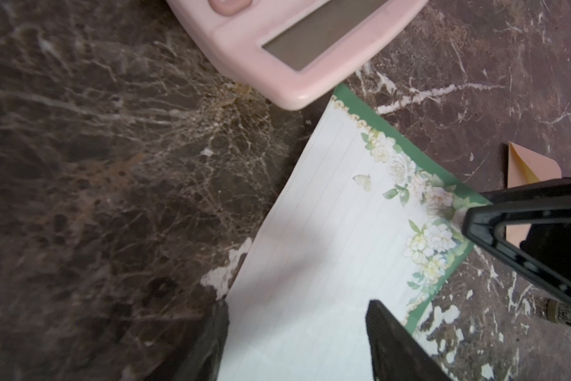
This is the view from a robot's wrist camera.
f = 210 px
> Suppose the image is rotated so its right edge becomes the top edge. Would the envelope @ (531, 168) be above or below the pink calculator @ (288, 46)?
Above
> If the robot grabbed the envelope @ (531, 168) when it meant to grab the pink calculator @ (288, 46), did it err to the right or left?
Right
